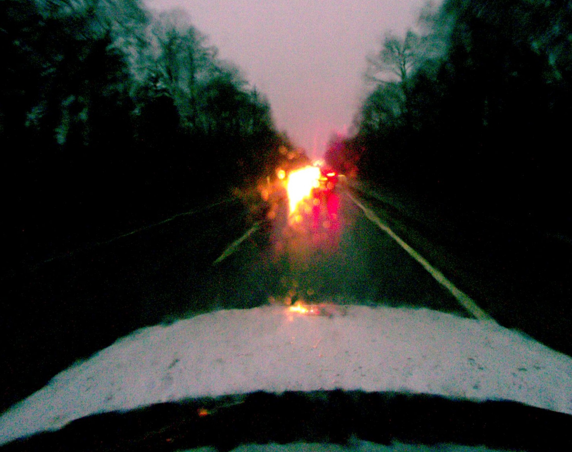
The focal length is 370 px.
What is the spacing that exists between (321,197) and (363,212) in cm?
1137

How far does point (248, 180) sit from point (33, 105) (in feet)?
127

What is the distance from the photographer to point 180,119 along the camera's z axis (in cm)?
3866

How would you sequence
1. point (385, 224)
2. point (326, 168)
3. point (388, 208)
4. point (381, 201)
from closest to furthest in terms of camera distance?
point (385, 224) → point (388, 208) → point (381, 201) → point (326, 168)

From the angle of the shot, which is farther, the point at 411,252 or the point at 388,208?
the point at 388,208

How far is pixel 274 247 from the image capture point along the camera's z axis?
24.1 ft

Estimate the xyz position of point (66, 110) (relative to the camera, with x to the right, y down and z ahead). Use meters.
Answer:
(-9.72, -5.05, 16.84)

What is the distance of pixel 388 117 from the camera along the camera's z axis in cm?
5468

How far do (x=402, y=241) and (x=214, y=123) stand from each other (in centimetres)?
4272

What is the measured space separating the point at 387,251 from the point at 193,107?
128ft

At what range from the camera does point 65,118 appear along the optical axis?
1789cm

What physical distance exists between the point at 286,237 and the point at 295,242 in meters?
0.70

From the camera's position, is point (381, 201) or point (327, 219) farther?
point (327, 219)

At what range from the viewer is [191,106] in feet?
136

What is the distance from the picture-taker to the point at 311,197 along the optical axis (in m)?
24.3

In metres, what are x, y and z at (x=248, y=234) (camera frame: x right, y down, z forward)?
(-0.85, 0.18, 8.93)

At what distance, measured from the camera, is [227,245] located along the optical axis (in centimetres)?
745

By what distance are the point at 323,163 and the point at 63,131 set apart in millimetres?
14914

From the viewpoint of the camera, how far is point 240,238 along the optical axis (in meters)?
8.38

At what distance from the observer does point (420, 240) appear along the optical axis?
25.6 ft

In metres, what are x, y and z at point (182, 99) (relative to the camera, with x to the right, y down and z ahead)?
(-11.43, -13.78, 40.77)

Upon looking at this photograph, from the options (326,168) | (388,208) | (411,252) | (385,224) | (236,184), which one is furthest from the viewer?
(236,184)

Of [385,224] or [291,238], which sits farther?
[385,224]
